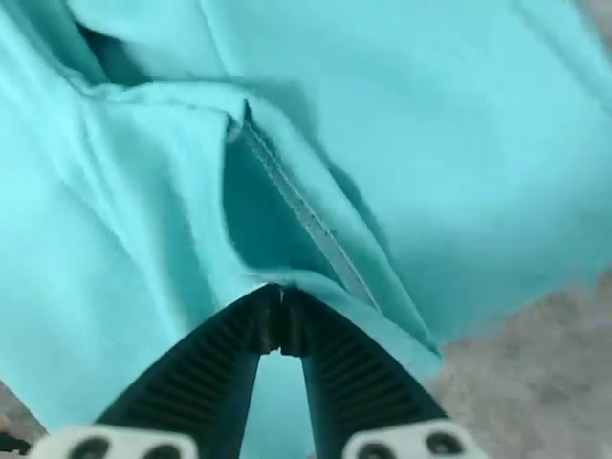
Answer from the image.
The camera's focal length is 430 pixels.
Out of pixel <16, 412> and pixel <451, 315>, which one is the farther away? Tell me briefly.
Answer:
Of pixel <16, 412> and pixel <451, 315>, the camera is farther from pixel <16, 412>.
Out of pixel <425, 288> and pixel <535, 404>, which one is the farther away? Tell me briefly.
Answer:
Of pixel <425, 288> and pixel <535, 404>, the camera is farther from pixel <535, 404>.
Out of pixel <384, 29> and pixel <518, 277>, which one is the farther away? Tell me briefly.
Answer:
Of pixel <384, 29> and pixel <518, 277>, the camera is farther from pixel <518, 277>.
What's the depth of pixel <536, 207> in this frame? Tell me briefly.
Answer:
The camera is separated from pixel <536, 207> by 12.2 cm.
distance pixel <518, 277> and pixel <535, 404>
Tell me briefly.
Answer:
Pixel <535, 404> lies at a distance from pixel <518, 277> of about 6.1 cm.
